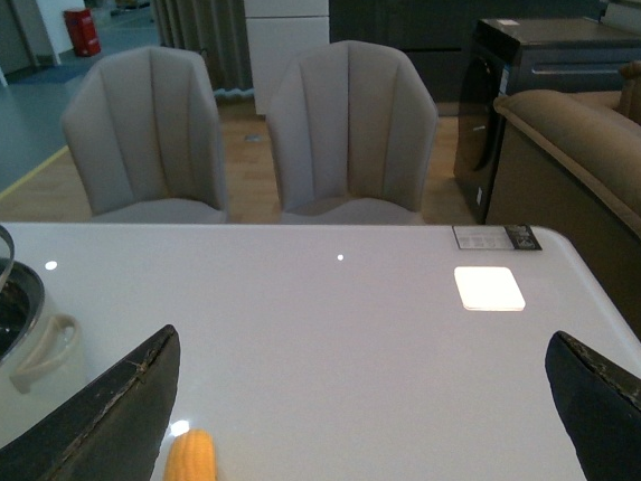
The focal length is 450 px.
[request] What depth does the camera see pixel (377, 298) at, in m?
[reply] 0.647
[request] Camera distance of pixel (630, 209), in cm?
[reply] 102.0
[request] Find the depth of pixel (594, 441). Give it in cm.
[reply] 8.3
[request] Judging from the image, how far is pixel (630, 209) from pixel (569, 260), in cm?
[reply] 44.9
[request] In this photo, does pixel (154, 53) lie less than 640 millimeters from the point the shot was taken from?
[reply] No
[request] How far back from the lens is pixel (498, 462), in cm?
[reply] 42.9
